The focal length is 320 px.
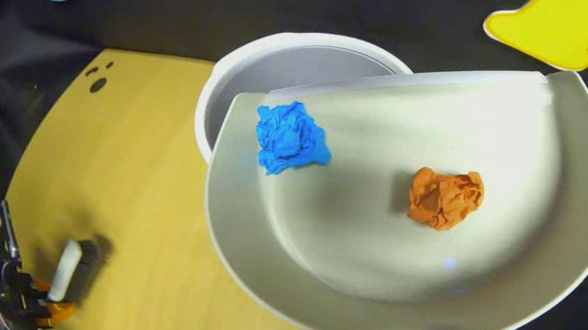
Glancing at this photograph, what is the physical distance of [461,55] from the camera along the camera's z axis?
13.96 inches

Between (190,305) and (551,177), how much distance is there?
47.4 centimetres

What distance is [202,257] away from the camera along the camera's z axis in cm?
44.7

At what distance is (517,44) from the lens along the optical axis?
0.287m

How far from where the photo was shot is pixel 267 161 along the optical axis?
192 mm

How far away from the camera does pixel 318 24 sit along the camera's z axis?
404 mm

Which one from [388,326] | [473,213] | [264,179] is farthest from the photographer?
[264,179]

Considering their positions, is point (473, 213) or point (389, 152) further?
point (389, 152)

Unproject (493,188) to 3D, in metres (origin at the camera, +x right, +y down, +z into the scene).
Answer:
(0.103, 0.013, 0.137)

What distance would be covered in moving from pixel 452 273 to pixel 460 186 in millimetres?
52

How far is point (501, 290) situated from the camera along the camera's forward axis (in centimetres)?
10.7

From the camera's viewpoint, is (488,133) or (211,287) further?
(211,287)

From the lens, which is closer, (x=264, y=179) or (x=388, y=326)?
(x=388, y=326)

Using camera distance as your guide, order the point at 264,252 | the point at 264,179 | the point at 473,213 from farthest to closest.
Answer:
1. the point at 264,179
2. the point at 264,252
3. the point at 473,213

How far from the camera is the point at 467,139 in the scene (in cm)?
15.0

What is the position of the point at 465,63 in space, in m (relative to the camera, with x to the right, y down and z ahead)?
(0.227, -0.170, 0.365)

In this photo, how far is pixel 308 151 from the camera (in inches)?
7.24

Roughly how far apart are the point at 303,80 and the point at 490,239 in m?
0.312

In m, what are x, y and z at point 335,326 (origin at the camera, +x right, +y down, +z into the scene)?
(0.012, 0.078, 0.116)

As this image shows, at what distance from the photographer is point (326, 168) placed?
18.2 cm

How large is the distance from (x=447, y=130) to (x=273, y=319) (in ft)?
1.231

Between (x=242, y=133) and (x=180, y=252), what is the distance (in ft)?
1.141
